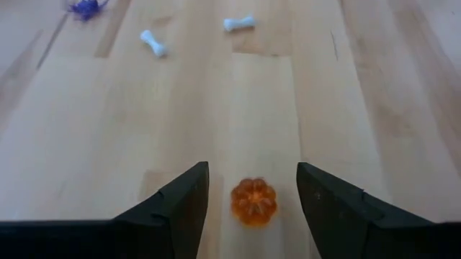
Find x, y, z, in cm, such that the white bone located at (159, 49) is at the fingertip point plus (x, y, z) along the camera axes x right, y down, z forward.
(-6.3, -7.8, 5.7)
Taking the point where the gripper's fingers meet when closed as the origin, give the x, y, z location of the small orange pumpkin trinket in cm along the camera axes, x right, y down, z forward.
(0.0, 1.2, 0.7)
